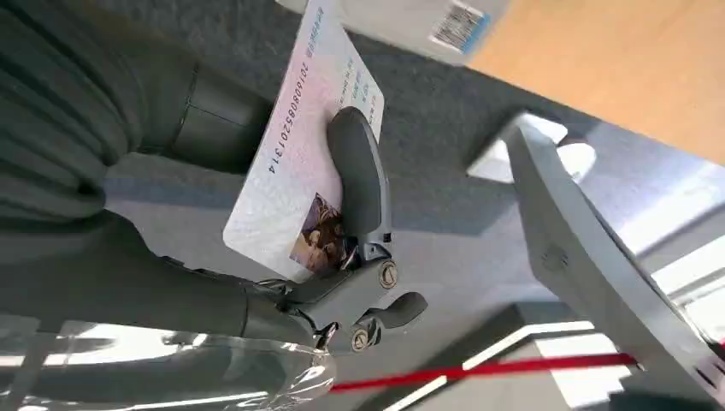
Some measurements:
What is the depth value of point [677, 321]?
[A] 536 mm
[B] 1026 mm

B

quick q: point [468, 56] under 500 mm from the cam?
[A] Yes
[B] No

A

Compute the norm of the vector from point [447, 56] to point [677, 321].
[A] 1235 mm
[B] 1780 mm
[C] 595 mm
[D] 857 mm

A

Give me the range from the camera to point [447, 56].
[A] 208 mm
[B] 64 mm
[C] 115 mm

A

